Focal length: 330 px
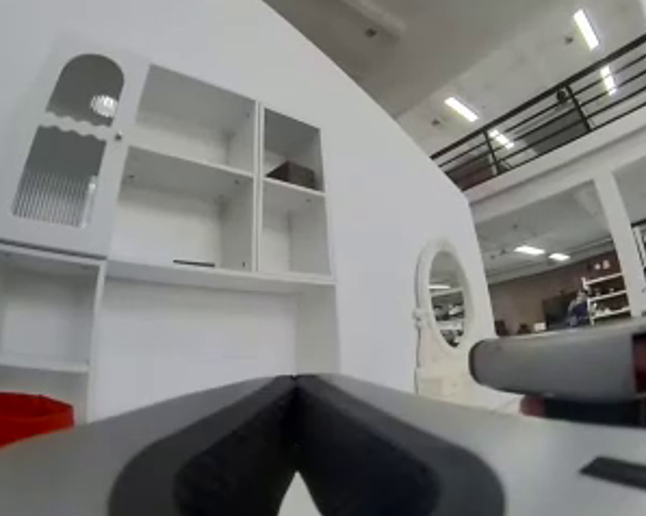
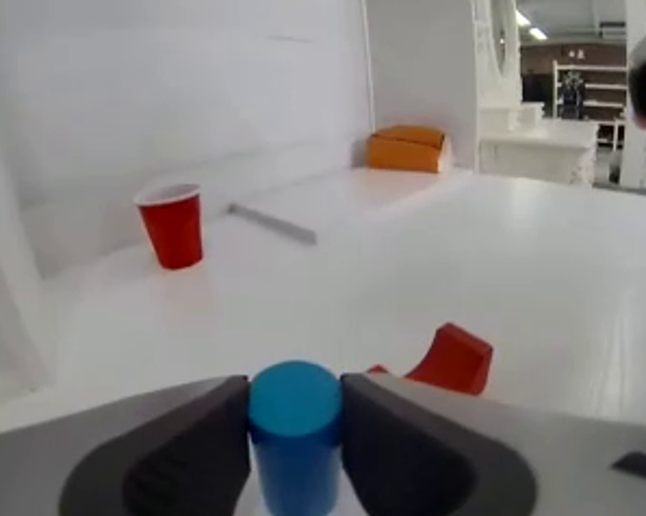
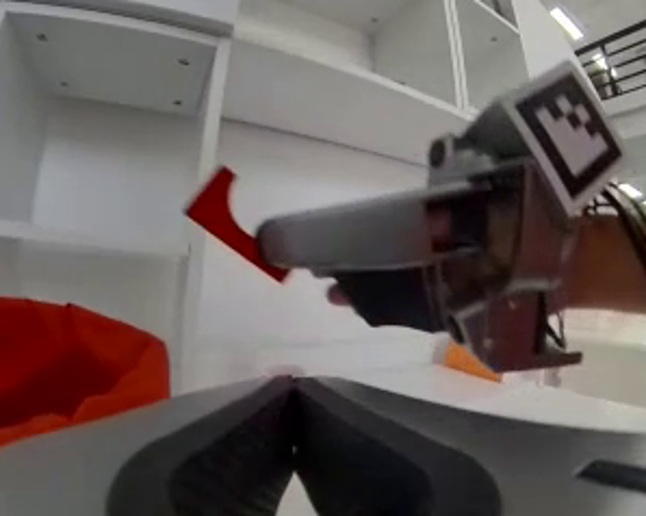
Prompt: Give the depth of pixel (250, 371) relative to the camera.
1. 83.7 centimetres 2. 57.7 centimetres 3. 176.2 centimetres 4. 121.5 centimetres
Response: 2

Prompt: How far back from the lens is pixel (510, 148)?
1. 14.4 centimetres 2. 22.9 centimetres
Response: 1

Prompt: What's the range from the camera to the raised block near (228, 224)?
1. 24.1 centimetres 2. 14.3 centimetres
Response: 2

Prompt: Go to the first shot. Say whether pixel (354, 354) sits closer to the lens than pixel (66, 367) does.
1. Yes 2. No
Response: 2

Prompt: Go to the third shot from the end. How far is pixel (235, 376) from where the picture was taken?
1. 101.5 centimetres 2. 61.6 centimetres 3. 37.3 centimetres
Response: 1

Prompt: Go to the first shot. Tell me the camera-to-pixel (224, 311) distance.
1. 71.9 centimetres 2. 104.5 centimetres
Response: 2

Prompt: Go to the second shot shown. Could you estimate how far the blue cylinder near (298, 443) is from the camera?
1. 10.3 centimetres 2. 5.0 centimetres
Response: 1

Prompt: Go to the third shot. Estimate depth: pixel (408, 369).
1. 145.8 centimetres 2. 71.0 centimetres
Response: 2

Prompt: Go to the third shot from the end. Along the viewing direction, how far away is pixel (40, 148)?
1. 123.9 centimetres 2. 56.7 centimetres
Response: 2

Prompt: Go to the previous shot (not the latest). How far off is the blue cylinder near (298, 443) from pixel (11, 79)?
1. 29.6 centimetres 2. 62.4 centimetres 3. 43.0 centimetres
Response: 3

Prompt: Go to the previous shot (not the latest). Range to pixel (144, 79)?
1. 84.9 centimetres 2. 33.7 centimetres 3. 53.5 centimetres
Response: 2

